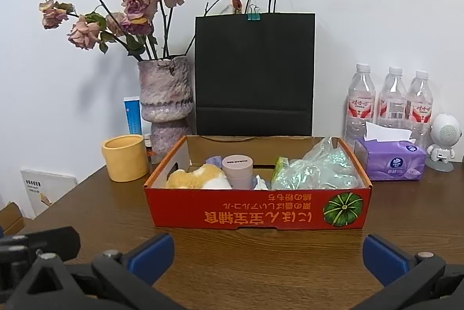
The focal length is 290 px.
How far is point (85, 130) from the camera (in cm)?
84.3
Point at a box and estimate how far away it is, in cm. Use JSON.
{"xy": [172, 206], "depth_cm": 41.0}
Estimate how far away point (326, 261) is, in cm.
36.4
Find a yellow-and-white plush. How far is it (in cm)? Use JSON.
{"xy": [209, 177], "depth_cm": 46.7}
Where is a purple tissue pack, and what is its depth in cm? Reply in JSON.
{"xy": [389, 161], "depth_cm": 55.4}
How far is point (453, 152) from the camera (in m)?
0.627
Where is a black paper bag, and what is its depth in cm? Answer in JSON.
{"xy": [254, 69], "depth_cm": 57.0}
